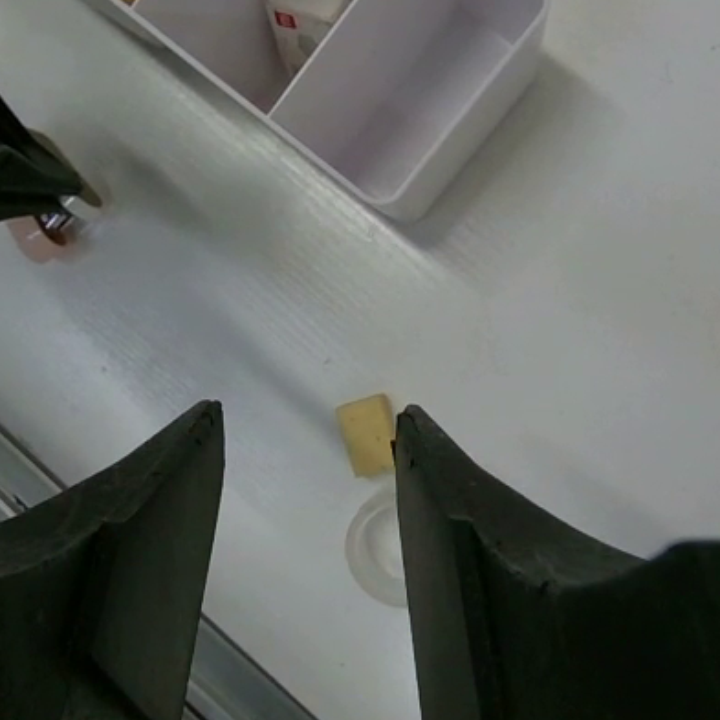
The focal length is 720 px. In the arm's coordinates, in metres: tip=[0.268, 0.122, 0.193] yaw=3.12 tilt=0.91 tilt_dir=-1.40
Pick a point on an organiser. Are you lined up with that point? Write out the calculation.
Organiser: pixel (431, 55)
Spot straight below the gripper: (418, 374)
Gap right in the image: about 0.007 m
Gap up in the image: about 0.141 m
Image right, in the arm's axes = (cos(yaw), sin(yaw)) = (cos(3.12), sin(3.12)) = (-1.000, 0.022)
Image up, in the arm's axes = (-sin(yaw), cos(yaw)) = (-0.022, -1.000)
Move = gap right * image right + gap up * image up = 0.007 * (-1.000, 0.022) + 0.141 * (-0.022, -1.000) = (-0.010, -0.141) m
Goal = tip + move = (0.268, 0.122) + (-0.010, -0.141) = (0.258, -0.019) m
Length of the move = sqrt((-0.010)^2 + (-0.141)^2) = 0.141 m
Lined up (within 0.02 m)? 0.141 >= 0.02, so no
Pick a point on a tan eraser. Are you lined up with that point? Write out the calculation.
Tan eraser: pixel (365, 422)
Spot straight below the gripper: (418, 374)
Gap right in the image: about -0.022 m
Gap up in the image: about -0.020 m
Image right, in the arm's axes = (cos(yaw), sin(yaw)) = (cos(3.12), sin(3.12)) = (-1.000, 0.022)
Image up, in the arm's axes = (-sin(yaw), cos(yaw)) = (-0.022, -1.000)
Move = gap right * image right + gap up * image up = -0.022 * (-1.000, 0.022) + (-0.020) * (-0.022, -1.000) = (0.022, 0.020) m
Goal = tip + move = (0.268, 0.122) + (0.022, 0.020) = (0.290, 0.142) m
Length of the move = sqrt(0.022^2 + 0.020^2) = 0.030 m
Lined up (within 0.02 m)? 0.030 >= 0.02, so no
